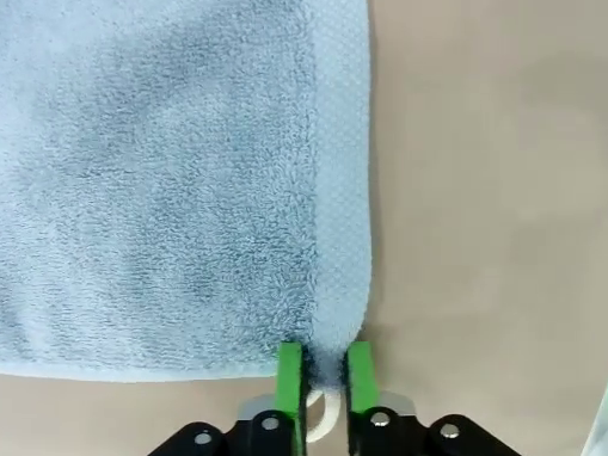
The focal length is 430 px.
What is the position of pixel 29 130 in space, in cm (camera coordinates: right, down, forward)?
(-10.0, -3.7, 13.3)

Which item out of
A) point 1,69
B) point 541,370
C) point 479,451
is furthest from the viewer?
point 541,370

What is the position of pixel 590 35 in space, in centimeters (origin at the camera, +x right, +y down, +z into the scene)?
(10.5, -7.4, 12.5)

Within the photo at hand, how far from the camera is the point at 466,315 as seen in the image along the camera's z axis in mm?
151

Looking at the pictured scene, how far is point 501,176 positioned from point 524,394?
9.7 cm

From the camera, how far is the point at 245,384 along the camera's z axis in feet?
0.513

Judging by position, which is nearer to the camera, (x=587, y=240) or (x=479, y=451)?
(x=479, y=451)

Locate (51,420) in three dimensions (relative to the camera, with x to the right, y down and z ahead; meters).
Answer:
(-0.119, 0.088, 0.164)

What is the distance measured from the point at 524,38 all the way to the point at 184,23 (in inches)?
4.50

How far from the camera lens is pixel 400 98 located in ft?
0.436

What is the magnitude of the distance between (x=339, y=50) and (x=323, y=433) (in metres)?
0.139

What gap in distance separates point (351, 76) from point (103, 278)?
0.111 meters

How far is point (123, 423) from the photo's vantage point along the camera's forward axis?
16.3cm

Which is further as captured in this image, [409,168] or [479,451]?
[409,168]

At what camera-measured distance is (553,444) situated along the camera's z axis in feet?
0.555

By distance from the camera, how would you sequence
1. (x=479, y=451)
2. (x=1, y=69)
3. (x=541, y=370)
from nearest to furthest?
(x=479, y=451) < (x=1, y=69) < (x=541, y=370)

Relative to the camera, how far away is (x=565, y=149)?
0.136m

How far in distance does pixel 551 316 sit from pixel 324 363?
0.307 feet

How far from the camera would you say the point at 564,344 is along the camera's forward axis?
0.155 m

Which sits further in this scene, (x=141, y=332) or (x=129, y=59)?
(x=141, y=332)

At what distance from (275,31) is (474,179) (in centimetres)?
8.2

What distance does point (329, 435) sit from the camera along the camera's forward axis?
0.163 meters

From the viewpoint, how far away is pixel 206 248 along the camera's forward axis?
144mm
